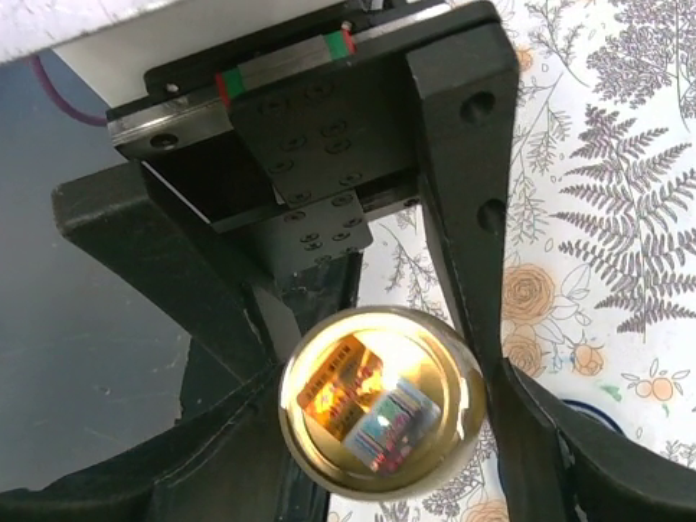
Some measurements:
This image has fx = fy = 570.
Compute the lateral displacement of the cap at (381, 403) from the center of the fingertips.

2 mm left.

